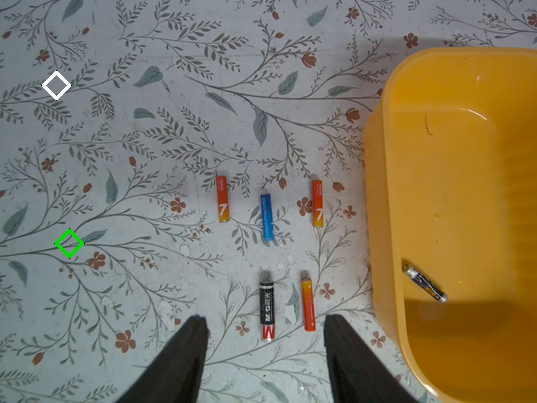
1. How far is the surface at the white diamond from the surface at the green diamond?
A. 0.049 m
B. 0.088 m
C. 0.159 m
C
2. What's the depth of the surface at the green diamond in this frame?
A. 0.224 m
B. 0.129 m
A
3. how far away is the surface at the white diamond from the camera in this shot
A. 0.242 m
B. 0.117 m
A
